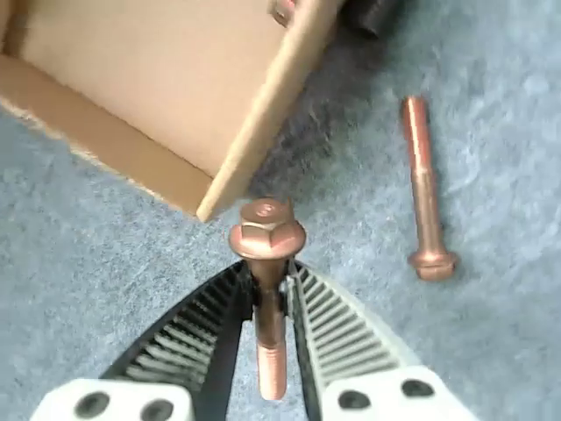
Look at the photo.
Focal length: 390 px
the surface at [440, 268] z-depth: 6 in.
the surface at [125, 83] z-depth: 7 in.
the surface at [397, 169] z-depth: 7 in.
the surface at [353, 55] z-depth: 6 in.
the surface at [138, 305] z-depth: 8 in.
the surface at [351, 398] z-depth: 3 in.
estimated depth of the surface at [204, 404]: 3 in.
